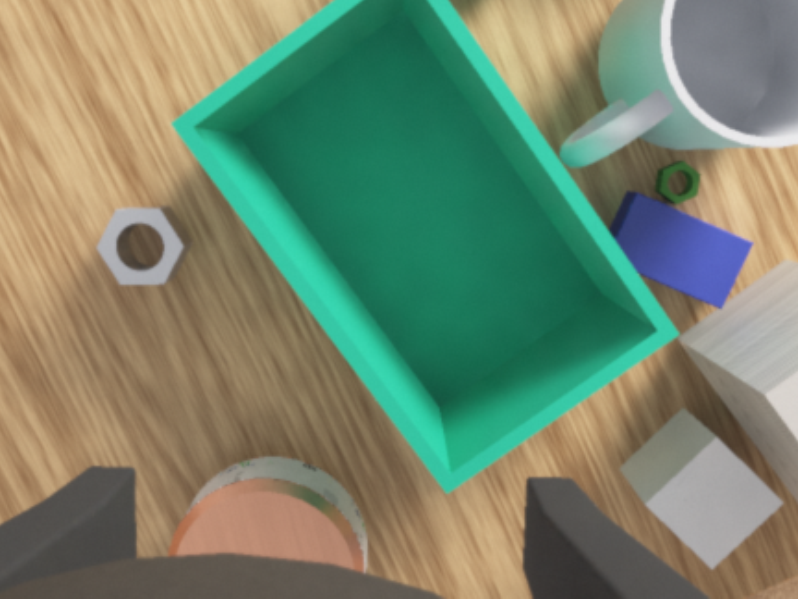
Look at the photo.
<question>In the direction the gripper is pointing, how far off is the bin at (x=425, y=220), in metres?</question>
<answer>Roughly 0.221 m.</answer>
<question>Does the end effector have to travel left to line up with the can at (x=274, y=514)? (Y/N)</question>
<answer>Y.</answer>
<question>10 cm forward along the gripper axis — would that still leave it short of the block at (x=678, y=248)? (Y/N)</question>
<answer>Y.</answer>
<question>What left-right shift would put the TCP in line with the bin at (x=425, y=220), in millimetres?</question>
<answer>Right 25 mm.</answer>
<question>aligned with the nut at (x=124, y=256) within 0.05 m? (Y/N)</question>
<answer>N.</answer>
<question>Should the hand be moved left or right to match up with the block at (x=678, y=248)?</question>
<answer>Right.</answer>
